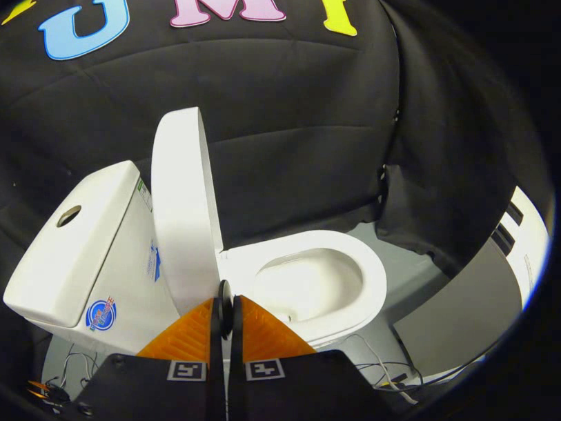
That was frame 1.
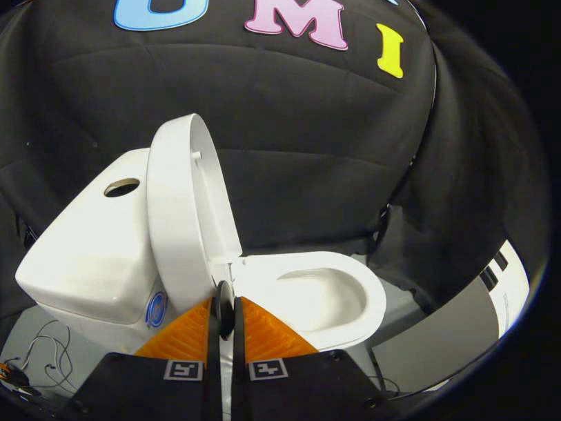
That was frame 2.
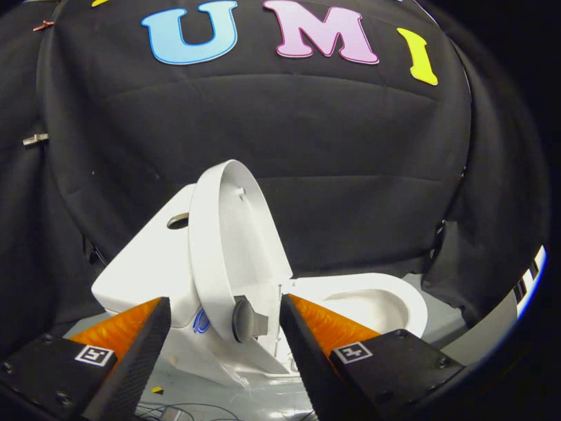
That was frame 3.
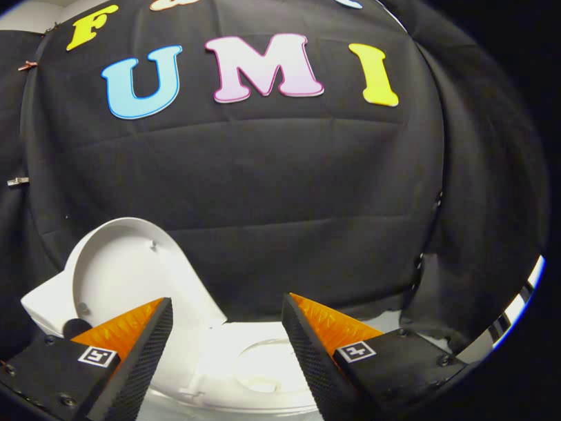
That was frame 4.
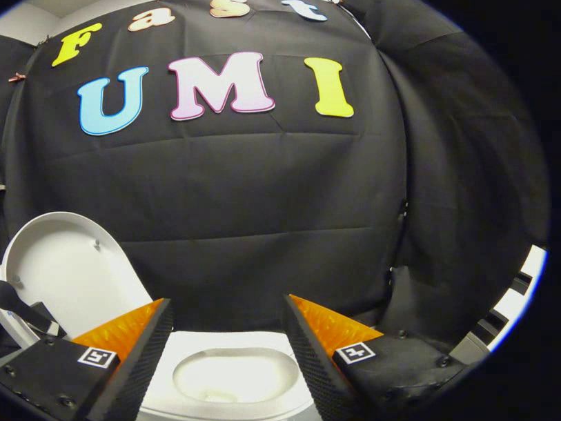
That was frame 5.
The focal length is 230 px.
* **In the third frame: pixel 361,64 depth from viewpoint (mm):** 567
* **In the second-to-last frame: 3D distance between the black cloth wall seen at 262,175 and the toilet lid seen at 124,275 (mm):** 520
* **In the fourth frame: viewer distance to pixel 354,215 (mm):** 794
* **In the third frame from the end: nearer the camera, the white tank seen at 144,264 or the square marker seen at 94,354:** square marker
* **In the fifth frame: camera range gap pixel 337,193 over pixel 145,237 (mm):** 131
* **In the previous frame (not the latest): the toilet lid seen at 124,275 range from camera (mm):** 301
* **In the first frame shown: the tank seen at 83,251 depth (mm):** 169
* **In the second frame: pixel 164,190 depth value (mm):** 119
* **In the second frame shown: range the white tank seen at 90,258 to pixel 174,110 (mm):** 566
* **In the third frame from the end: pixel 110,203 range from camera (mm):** 698
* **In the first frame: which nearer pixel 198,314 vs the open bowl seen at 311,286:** pixel 198,314
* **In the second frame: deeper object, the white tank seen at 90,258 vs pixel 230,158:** pixel 230,158
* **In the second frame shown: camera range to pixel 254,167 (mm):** 739
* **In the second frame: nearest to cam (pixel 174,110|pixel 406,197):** pixel 174,110
